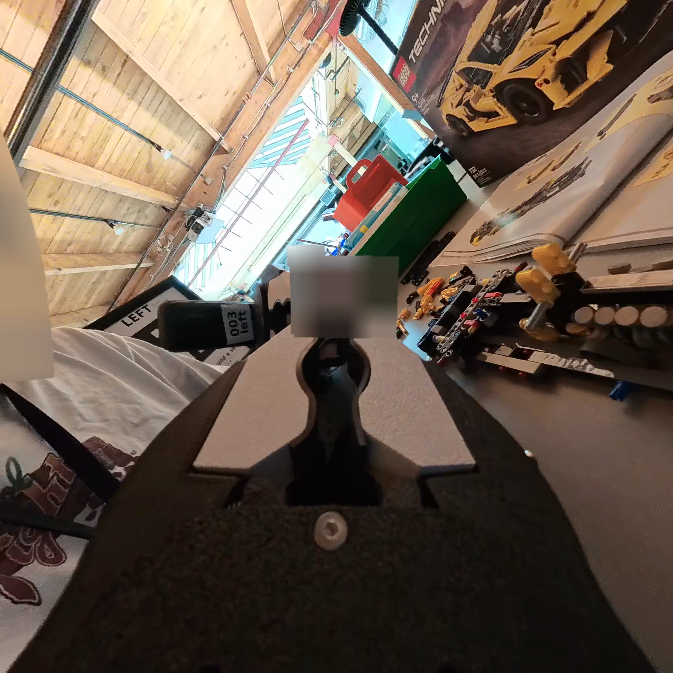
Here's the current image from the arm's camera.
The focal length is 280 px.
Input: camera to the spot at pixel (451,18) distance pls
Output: 354 mm
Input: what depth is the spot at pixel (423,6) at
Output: 367 mm
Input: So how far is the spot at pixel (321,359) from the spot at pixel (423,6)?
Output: 503 mm
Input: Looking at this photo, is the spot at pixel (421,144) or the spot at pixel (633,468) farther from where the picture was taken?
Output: the spot at pixel (421,144)
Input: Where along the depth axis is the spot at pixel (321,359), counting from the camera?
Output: 160 mm
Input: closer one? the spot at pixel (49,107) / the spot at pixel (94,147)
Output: the spot at pixel (49,107)
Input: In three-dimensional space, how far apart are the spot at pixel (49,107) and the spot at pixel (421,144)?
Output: 4665 mm
